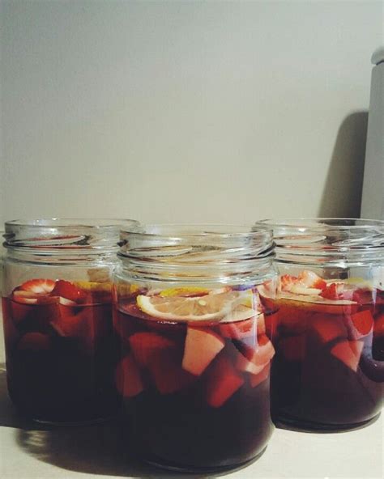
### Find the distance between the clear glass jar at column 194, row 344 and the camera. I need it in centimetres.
approximately 39.2cm

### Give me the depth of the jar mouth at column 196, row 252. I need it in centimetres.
approximately 40.7cm

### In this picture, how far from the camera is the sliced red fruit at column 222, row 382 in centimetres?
approximately 39.6cm

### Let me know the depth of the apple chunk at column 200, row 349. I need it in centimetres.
approximately 39.2cm

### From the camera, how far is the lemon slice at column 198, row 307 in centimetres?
approximately 40.1cm

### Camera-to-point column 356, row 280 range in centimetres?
approximately 46.2cm

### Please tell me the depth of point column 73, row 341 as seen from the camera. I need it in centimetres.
approximately 44.8cm

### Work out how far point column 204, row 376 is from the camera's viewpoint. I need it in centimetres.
approximately 39.3cm

